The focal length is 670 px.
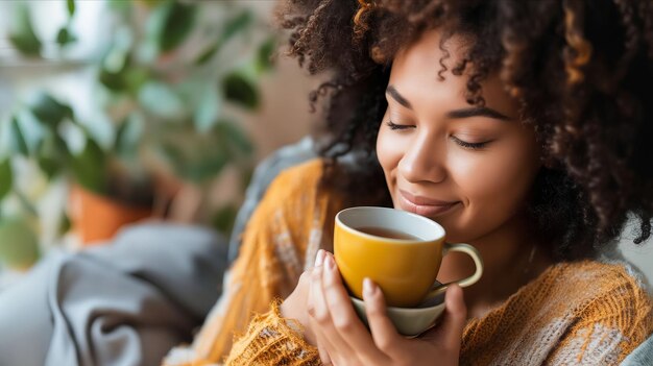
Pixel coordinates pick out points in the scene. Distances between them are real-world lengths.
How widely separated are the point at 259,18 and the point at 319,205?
0.87 metres

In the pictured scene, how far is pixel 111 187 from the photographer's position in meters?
1.75

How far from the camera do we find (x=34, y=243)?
57.2 inches

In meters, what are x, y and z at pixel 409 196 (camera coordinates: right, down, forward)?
(0.09, 0.02, 0.75)

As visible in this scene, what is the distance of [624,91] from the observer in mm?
639

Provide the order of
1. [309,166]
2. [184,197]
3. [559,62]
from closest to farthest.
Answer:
[559,62] → [309,166] → [184,197]

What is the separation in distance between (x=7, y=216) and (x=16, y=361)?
18.7 inches

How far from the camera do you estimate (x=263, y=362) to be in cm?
77

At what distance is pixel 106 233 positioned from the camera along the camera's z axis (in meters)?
1.73

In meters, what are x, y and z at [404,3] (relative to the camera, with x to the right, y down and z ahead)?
(0.08, -0.17, 0.65)

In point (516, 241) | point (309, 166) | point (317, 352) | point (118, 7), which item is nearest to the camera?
point (317, 352)

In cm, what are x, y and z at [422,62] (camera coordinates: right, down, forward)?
(10, -13, 71)

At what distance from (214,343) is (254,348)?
10.3 inches

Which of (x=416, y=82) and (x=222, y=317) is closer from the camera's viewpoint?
(x=416, y=82)

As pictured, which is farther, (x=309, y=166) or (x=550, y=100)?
(x=309, y=166)

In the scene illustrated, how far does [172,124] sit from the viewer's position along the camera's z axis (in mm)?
1606

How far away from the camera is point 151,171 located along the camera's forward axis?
1.79m

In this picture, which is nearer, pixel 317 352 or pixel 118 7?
pixel 317 352

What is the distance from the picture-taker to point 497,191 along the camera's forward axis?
729 millimetres

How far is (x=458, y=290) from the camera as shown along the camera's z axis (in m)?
0.66

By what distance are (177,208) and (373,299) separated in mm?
1249

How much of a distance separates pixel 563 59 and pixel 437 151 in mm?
161

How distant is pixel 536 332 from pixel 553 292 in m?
0.06
